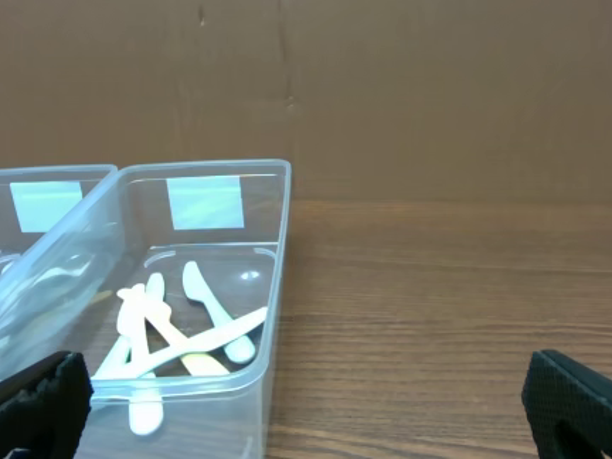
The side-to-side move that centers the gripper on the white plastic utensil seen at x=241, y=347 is 0.049 m to the left.
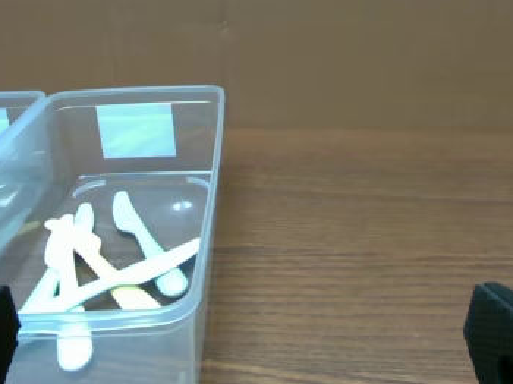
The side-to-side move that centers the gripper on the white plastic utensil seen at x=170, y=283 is 0.051 m to the left.
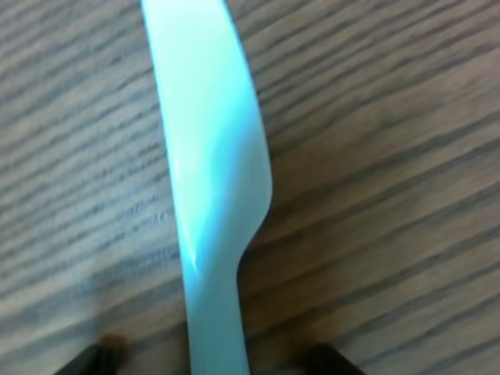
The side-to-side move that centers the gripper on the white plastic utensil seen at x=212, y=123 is 0.002 m to the right.
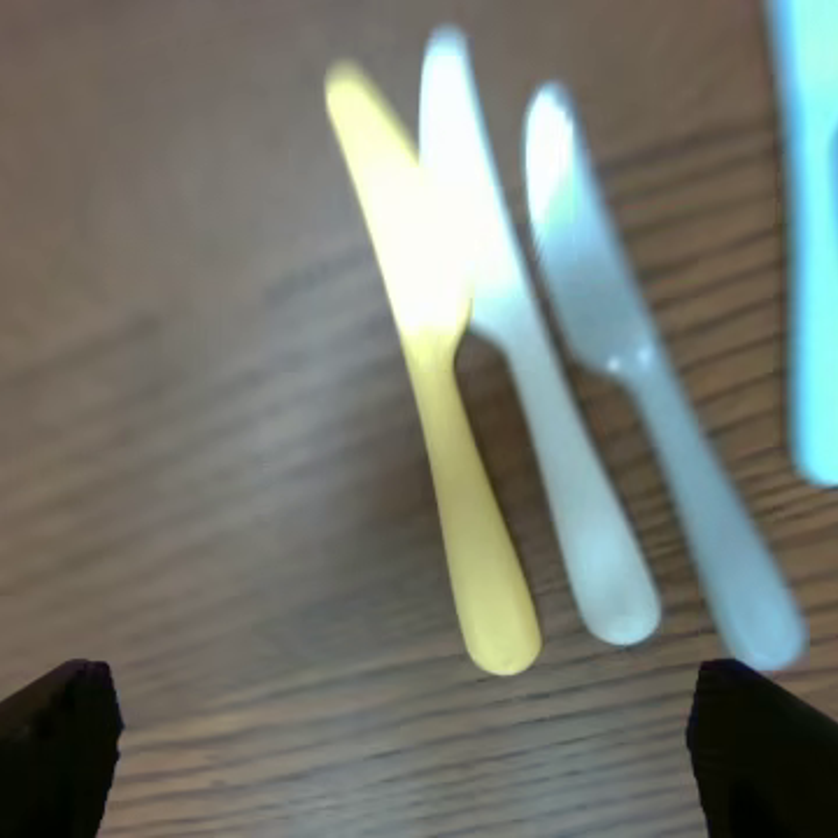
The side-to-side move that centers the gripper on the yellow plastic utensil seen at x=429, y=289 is 0.009 m to the right.
